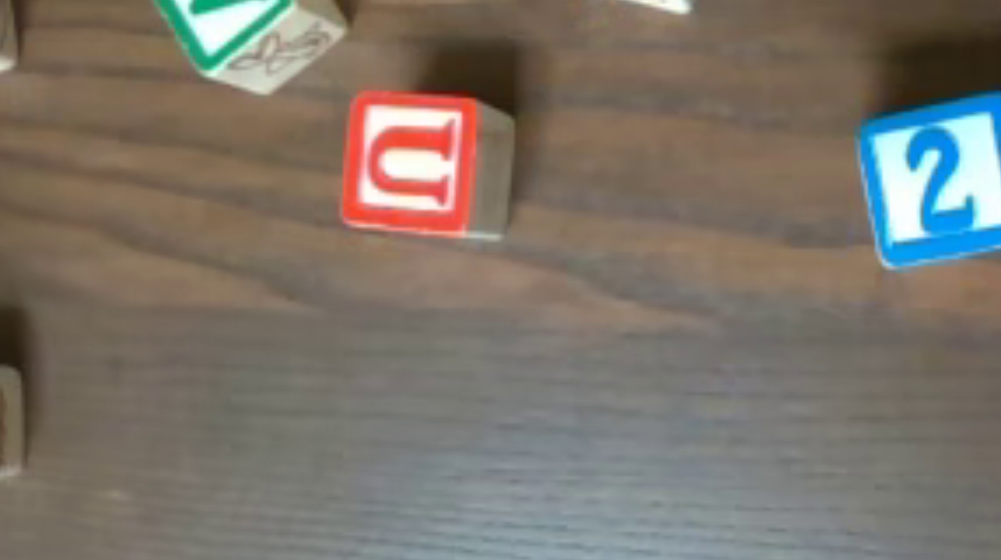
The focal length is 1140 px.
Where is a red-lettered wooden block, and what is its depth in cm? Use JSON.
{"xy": [432, 141], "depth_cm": 25.0}
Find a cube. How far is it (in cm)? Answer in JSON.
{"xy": [243, 1], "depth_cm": 26.1}
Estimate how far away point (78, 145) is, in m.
0.308
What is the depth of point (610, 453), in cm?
27.3
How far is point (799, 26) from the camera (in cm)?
26.0
